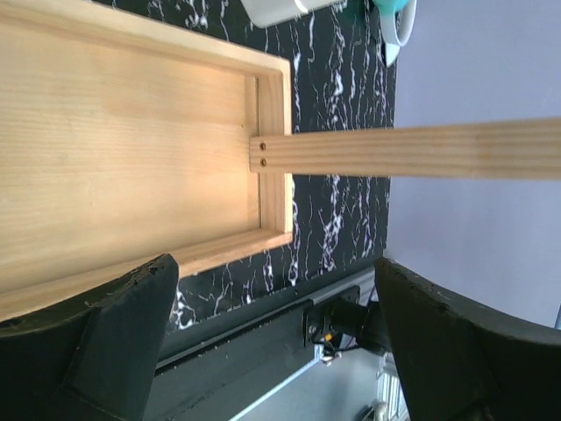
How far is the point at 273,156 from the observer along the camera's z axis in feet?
1.427

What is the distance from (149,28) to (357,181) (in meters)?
0.511

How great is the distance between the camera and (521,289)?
0.727 m

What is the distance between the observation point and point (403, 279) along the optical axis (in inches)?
4.45

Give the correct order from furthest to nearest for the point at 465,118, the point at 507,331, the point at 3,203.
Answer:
the point at 465,118 → the point at 3,203 → the point at 507,331

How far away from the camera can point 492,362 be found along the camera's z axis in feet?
0.221

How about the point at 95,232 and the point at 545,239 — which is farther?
the point at 545,239

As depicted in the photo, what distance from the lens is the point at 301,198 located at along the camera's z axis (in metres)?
0.569

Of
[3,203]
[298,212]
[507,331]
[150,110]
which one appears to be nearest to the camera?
[507,331]

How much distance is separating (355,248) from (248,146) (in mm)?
386

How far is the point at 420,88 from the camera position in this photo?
823mm

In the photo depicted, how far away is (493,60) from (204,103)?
2.190 ft

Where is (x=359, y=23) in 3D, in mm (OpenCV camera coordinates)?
(152, -370, 658)

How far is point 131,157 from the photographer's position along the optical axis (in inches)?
13.25

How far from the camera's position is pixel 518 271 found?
2.386ft

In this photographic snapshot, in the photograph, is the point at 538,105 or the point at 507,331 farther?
the point at 538,105

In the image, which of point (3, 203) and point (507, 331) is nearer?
point (507, 331)

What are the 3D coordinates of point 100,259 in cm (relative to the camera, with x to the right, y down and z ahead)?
(-17.3, 4.3, 32.3)

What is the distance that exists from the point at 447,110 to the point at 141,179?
0.720 metres

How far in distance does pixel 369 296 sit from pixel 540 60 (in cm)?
60.7

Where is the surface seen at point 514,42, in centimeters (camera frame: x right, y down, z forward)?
(48.4, -35.5, 70.1)

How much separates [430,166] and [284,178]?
192 mm

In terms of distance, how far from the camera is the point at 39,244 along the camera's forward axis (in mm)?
283
